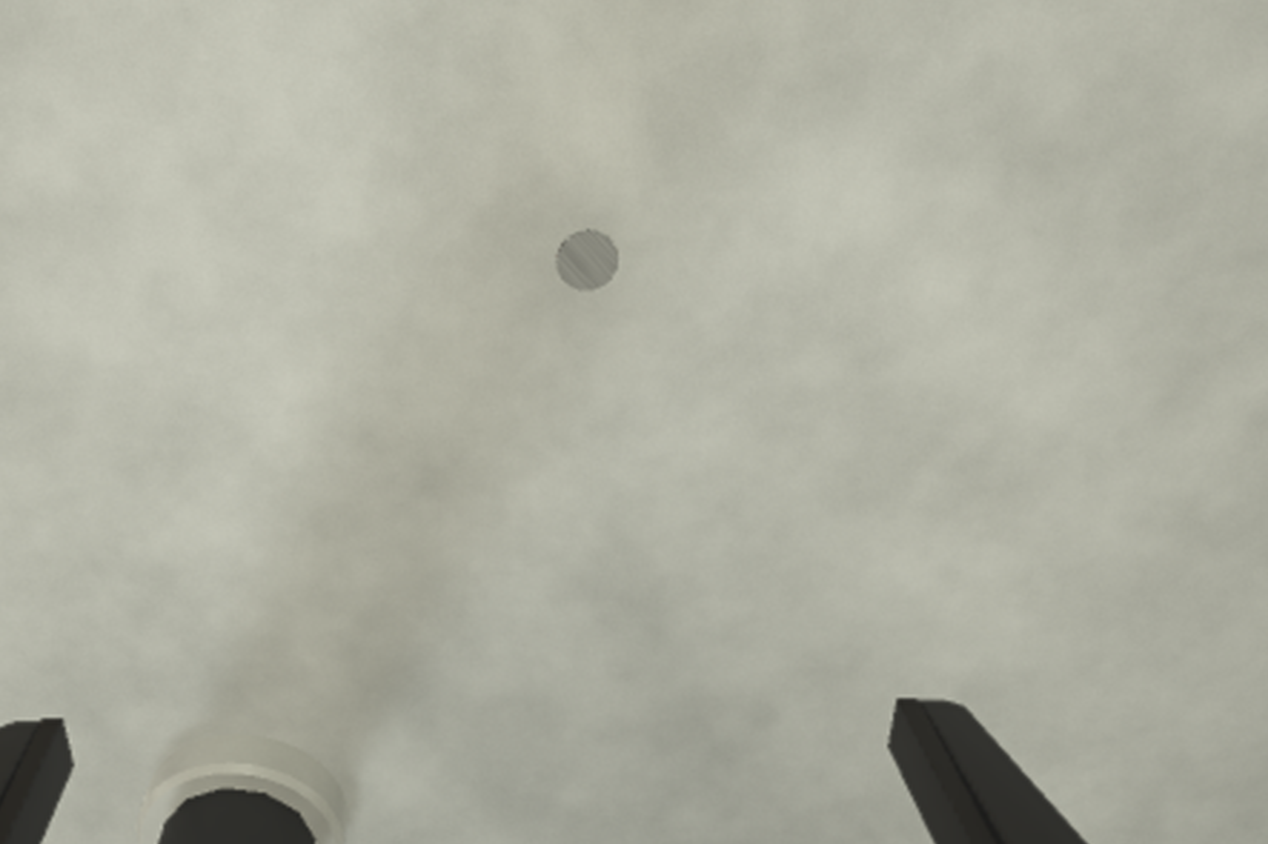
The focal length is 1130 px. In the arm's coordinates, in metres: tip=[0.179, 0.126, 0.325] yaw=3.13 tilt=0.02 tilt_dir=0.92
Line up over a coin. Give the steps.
Coin: at (588, 258)
Going straight down, the gripper lands at: (476, 121)
Offset right in the picture ≈ 0.038 m
Offset up in the picture ≈ -0.047 m
Picture right, in the arm's axes = (cos(yaw), sin(yaw)) = (cos(3.13), sin(3.13)) = (-1.000, 0.012)
Picture up, in the arm's axes = (-sin(yaw), cos(yaw)) = (-0.012, -1.000)
Move = offset right * picture right + offset up * picture up = 0.038 * (-1.000, 0.012) + (-0.047) * (-0.012, -1.000) = (-0.037, 0.047) m
Goal = tip + move = (0.179, 0.126) + (-0.037, 0.047) = (0.142, 0.173) m
Length of the move = sqrt((-0.037)^2 + 0.047^2) = 0.060 m
Already lined up (within 0.02 m)? 0.060 >= 0.02, so no
